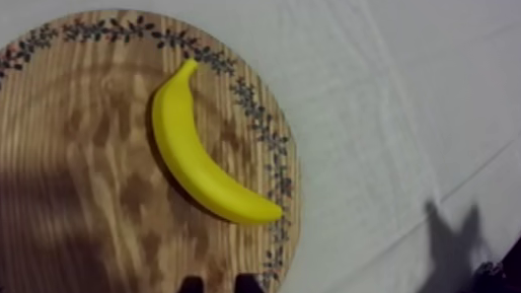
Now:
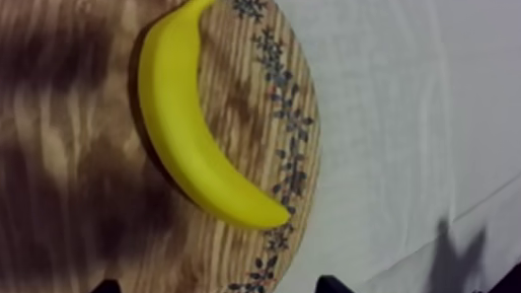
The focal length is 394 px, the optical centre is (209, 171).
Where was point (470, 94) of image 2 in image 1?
[428, 92]
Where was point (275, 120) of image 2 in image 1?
[258, 143]
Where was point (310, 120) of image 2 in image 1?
[285, 138]
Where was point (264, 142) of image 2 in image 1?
[253, 161]
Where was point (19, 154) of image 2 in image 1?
[75, 194]
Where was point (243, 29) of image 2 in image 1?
[222, 82]
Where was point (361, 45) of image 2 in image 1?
[318, 74]
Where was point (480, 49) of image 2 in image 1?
[430, 52]
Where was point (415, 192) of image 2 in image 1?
[394, 182]
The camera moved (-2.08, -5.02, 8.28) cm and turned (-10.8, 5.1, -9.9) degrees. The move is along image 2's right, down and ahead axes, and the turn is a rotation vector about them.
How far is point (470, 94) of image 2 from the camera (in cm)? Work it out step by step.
Match in image 1: (428, 92)
Lens distortion: too large to triangulate
Depth ≈ 33.0 cm
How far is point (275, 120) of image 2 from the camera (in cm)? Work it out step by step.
Match in image 1: (258, 143)
Lens distortion: small
With the camera's turn undone = (258, 143) rotated by (10.8, -5.1, 9.9) degrees = (234, 73)
Shift in y = 73 - 120 = -47 px
Pixels from centre = 73 - 171 = -98 px
Depth = (focal length * move down - pixels from centre * move ahead) / shift = (394 * (-5.02) - (-98) * 8.28) / (-47) = (-1977.88 - (-811.44)) / (-47) = -1166.44 / (-47) = 24.8 cm
